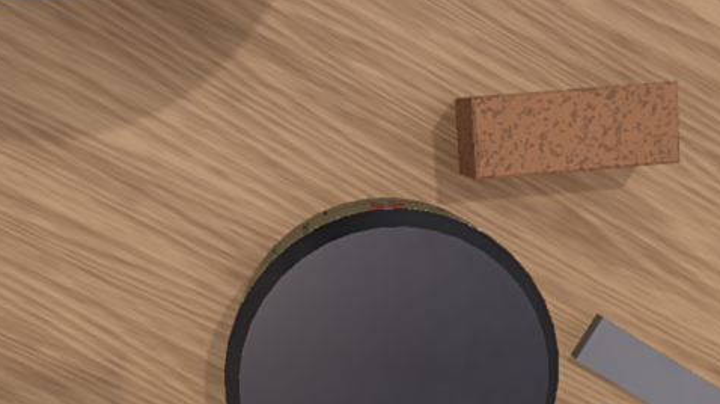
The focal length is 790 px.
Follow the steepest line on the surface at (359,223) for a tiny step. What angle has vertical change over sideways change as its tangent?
roughly 44°
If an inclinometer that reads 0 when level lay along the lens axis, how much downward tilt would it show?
roughly 83°
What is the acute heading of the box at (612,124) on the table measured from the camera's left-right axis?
roughly 5°
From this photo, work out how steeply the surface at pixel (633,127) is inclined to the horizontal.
roughly 0°
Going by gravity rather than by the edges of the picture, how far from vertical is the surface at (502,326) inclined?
roughly 90°
